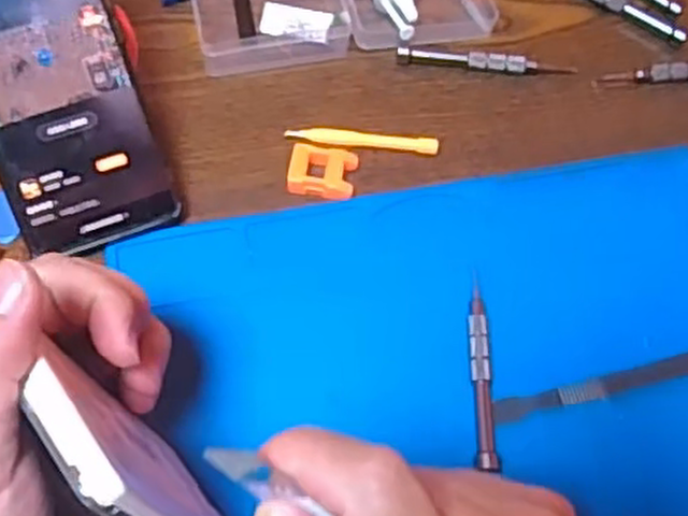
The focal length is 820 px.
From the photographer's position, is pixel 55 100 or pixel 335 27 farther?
pixel 335 27

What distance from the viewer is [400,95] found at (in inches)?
18.36

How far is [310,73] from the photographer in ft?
1.54

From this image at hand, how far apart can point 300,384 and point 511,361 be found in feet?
0.33

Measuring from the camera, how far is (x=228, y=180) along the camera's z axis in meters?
0.44

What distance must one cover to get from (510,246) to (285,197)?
0.395ft

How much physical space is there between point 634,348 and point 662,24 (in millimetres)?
214

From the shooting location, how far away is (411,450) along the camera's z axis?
0.36 metres

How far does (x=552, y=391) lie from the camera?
0.39 metres

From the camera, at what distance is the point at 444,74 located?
1.560 ft

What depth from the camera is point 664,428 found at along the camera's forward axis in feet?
1.27

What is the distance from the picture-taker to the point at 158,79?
0.46m

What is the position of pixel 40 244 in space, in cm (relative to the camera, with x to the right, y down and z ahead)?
(-14.7, -0.7, 39.9)

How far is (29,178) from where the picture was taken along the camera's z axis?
39.2 centimetres

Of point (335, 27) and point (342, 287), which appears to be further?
point (335, 27)

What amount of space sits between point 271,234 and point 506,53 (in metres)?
0.19

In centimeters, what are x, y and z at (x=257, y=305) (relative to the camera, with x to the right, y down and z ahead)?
(-4.2, 2.3, 39.7)

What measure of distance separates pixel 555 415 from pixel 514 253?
8.4cm

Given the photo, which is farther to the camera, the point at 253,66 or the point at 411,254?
the point at 253,66

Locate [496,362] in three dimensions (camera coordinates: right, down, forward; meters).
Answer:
(0.073, 0.050, 0.389)

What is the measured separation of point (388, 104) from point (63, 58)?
6.88 inches
